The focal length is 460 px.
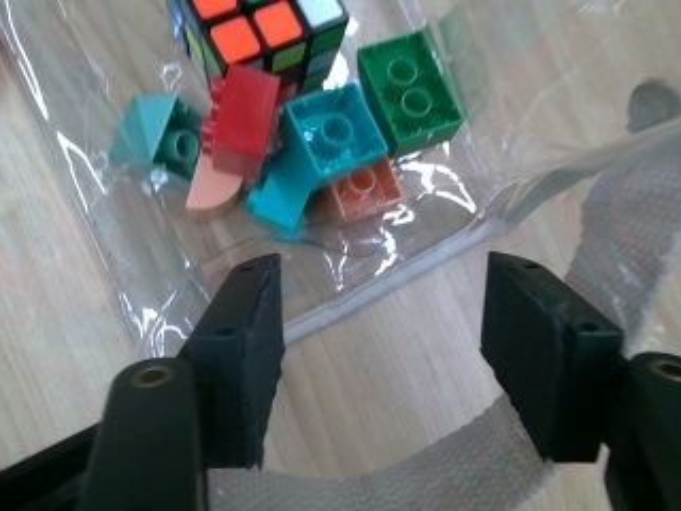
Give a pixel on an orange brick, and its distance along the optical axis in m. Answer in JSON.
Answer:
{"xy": [364, 186], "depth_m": 0.212}

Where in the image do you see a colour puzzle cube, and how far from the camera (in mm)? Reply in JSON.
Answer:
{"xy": [262, 33], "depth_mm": 174}

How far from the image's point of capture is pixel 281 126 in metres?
0.19

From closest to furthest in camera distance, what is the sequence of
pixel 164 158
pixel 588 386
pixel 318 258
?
pixel 588 386 → pixel 164 158 → pixel 318 258

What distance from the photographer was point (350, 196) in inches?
8.27

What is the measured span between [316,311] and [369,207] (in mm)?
56

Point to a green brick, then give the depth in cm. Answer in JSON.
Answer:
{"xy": [411, 90], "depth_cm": 20.0}

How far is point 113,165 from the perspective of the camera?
21.1 cm

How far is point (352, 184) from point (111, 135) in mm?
112

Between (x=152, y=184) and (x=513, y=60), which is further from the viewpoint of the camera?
(x=513, y=60)

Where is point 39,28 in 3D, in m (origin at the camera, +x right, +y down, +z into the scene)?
(-0.136, -0.102, 0.209)

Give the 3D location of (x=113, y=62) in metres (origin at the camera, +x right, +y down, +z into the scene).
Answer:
(-0.105, -0.089, 0.215)

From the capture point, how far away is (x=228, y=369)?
0.07 metres

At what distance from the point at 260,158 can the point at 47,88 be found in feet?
0.38

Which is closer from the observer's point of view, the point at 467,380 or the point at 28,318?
the point at 28,318

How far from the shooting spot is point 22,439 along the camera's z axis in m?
0.19

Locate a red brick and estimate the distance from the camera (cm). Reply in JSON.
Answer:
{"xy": [243, 113], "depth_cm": 16.4}

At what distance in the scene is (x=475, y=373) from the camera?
0.799ft

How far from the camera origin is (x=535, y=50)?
272 mm

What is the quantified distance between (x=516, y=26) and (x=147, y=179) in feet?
0.73

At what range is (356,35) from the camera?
244 millimetres
